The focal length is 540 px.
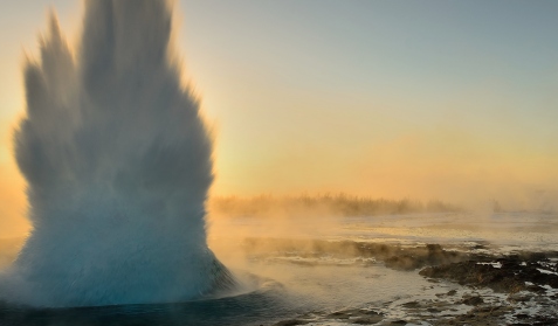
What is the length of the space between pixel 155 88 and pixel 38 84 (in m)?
4.19

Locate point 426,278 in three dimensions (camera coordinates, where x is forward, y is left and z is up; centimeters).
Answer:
(2332, -650, -503)

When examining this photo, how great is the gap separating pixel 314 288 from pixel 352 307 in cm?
354

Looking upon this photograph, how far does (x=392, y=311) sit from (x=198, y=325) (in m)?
5.86

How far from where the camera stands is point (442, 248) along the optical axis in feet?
110

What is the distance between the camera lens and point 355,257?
30.3 meters

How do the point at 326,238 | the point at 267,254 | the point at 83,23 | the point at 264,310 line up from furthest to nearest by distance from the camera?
the point at 326,238, the point at 267,254, the point at 83,23, the point at 264,310

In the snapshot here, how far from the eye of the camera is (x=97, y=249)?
19443 millimetres

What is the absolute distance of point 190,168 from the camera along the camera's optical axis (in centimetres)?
2051

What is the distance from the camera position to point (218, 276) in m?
20.7

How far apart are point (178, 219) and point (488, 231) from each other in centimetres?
3611

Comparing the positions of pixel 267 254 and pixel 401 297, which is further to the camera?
pixel 267 254

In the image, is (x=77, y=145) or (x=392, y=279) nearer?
(x=77, y=145)

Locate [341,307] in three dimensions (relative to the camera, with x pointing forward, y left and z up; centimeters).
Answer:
(1743, -205, -459)

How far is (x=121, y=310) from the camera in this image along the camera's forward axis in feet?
58.9

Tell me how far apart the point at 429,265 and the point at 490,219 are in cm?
4370

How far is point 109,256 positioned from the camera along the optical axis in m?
19.4

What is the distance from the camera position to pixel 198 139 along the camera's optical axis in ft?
68.0

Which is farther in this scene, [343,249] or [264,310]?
[343,249]

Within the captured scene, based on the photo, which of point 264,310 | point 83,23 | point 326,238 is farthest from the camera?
point 326,238

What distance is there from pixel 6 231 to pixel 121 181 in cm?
3126

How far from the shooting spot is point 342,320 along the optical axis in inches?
617

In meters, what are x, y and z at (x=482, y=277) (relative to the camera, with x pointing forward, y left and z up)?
(22.97, -8.91, -4.98)
